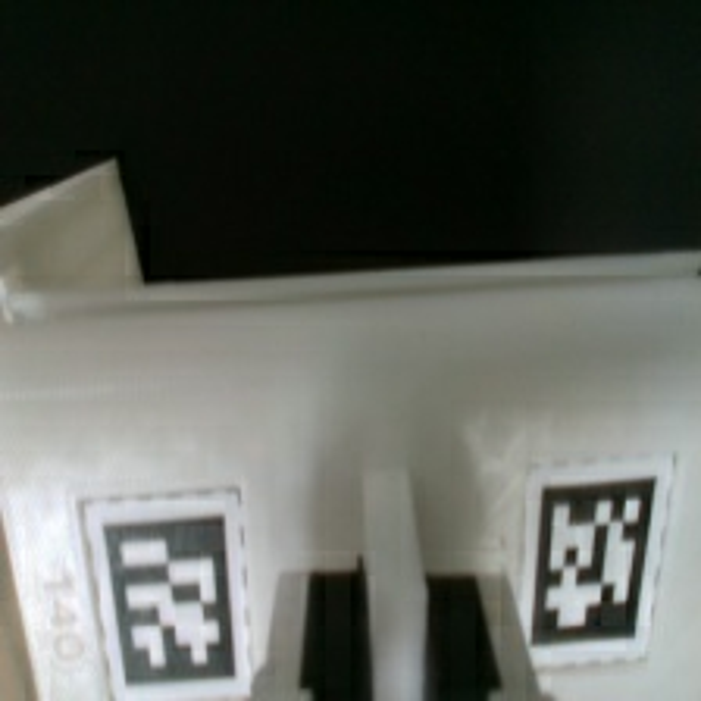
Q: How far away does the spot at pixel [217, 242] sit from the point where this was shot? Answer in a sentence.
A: Relative to the camera, the spot at pixel [217, 242] sits at a depth of 13.2cm.
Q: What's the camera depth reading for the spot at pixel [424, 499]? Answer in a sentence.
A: Seen from the camera, the spot at pixel [424, 499] lies at a depth of 8.1cm.
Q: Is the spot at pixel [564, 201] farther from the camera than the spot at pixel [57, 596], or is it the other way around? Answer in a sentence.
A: Ranking the spot at pixel [564, 201] and the spot at pixel [57, 596] by depth, the farther comes out as the spot at pixel [564, 201].
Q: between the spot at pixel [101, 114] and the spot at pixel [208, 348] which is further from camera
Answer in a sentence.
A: Between the spot at pixel [101, 114] and the spot at pixel [208, 348], the one lying at greater depth is the spot at pixel [101, 114].
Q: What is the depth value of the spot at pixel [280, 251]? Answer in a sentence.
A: The distance between the lens and the spot at pixel [280, 251] is 13.3cm.
